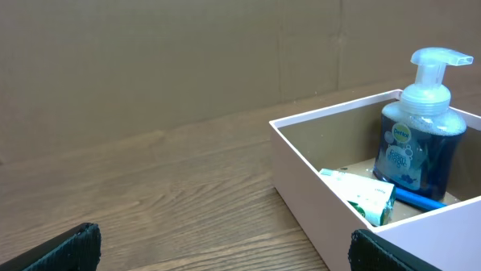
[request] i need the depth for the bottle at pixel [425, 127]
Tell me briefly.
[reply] I'd say 267 millimeters.
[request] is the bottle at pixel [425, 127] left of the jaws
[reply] no
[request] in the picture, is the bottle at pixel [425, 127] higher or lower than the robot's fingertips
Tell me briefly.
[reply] The bottle at pixel [425, 127] is higher in the picture.
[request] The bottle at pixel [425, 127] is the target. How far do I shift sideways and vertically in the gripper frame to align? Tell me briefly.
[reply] It's 208 millimeters to the right and 29 millimeters down.
